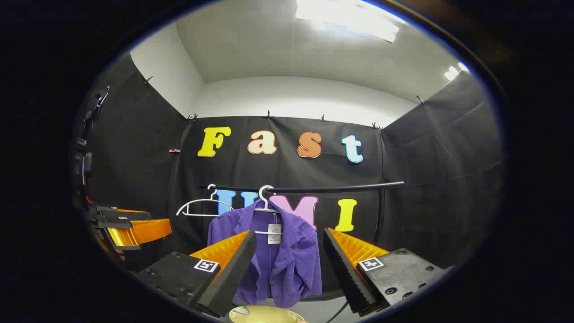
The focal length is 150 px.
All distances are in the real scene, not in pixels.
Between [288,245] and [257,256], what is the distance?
132 millimetres

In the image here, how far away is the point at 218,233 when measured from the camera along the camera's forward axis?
392 mm

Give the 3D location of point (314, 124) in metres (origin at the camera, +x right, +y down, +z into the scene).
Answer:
(0.237, -0.411, 1.239)

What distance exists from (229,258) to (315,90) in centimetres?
228.6

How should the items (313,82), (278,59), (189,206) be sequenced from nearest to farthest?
1. (189,206)
2. (278,59)
3. (313,82)

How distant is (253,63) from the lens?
163.4cm

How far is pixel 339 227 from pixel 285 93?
192.3 centimetres

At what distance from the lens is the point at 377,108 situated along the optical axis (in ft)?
6.145

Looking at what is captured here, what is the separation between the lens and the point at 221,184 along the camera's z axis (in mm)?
951

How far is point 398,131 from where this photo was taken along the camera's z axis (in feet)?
3.599

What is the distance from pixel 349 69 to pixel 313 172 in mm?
2143

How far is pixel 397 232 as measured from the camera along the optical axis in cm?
76.6

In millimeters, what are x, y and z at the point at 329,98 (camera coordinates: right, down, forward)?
(600, -1094, 1820)

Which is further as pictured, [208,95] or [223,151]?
[208,95]

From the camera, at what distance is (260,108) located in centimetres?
165.7

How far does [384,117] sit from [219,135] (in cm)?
231.3

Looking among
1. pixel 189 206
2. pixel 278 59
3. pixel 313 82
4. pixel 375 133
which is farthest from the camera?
pixel 313 82

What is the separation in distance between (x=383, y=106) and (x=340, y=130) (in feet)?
5.220

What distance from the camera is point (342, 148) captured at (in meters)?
1.164

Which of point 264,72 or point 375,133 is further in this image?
point 264,72

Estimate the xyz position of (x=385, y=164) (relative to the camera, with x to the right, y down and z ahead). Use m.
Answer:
(0.923, 0.001, 1.141)

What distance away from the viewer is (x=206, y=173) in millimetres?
971

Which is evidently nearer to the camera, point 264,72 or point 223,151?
point 223,151
